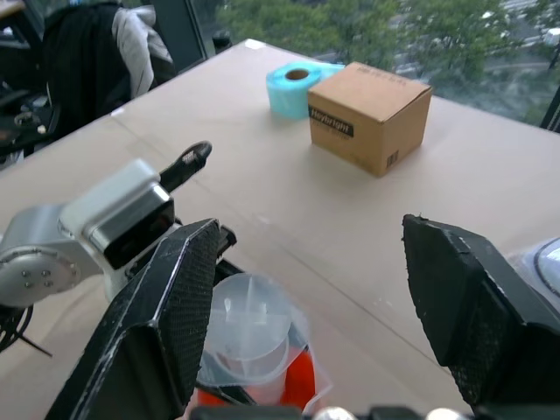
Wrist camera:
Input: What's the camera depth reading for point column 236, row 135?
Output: 58.0 cm
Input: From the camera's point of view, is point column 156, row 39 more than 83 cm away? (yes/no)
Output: Yes
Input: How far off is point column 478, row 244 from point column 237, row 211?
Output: 40.3 cm
